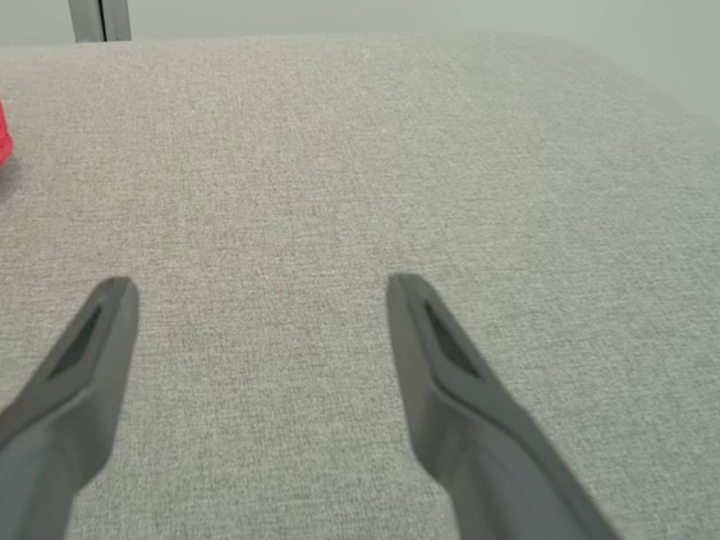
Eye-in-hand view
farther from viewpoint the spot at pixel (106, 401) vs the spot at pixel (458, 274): The spot at pixel (458, 274)
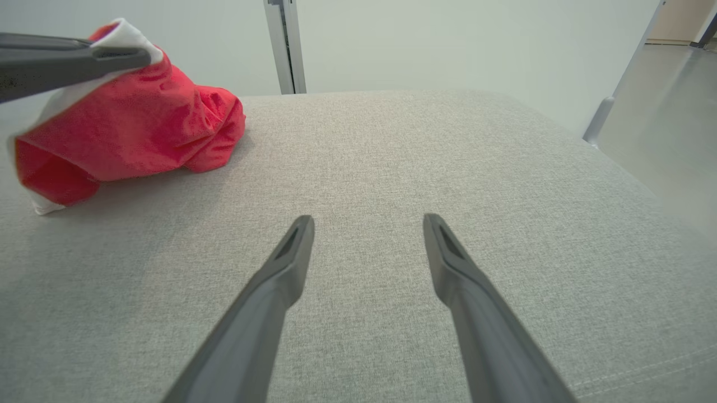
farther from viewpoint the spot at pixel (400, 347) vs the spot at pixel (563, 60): The spot at pixel (563, 60)
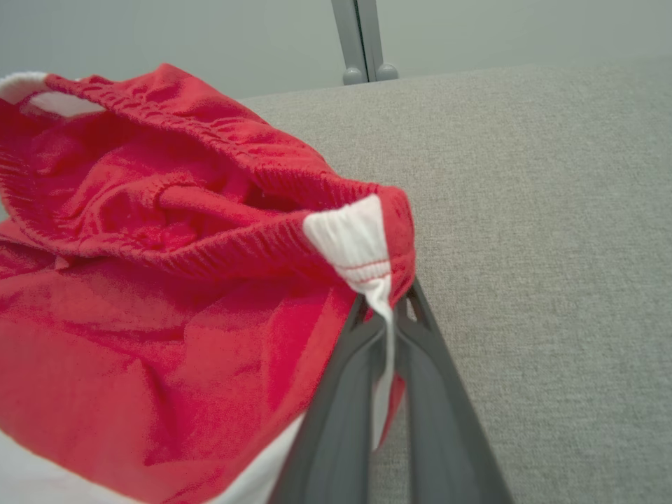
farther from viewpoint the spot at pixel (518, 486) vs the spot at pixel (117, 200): The spot at pixel (117, 200)
